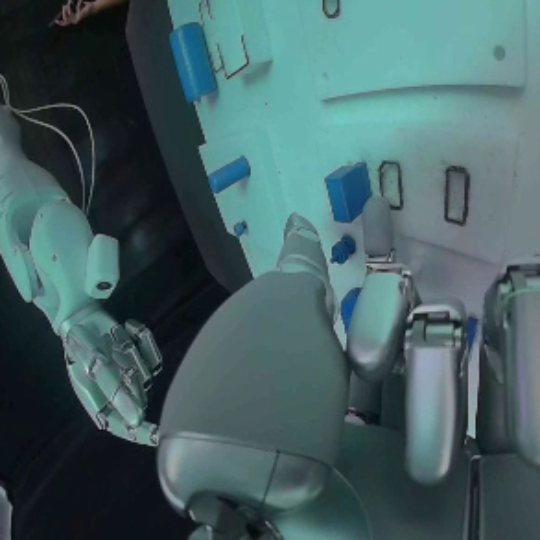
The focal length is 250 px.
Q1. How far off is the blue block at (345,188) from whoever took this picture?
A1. 5.0 in

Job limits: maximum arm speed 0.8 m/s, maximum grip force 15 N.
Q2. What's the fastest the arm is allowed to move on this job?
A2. The arm may move at up to 0.8 m/s.

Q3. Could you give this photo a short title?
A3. Robot hand over blue parts

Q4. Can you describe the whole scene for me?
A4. A metallic robot hand reaches over a pale surface holding several blue pieces and some dark rectangular outlines. On the left, another pale robot arm with a jointed hand hangs over a dark floor. Part of a person's hand or arm shows near the top left corner.

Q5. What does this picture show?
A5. It shows a close-up of a robot hand above a light-coloured work surface with blue parts on it, with a second robot arm to the left.

